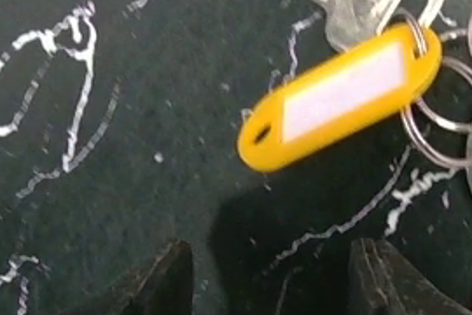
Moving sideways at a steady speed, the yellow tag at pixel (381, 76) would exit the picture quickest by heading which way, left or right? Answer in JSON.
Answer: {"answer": "right"}
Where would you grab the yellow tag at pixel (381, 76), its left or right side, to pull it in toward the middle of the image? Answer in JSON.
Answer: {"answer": "left"}
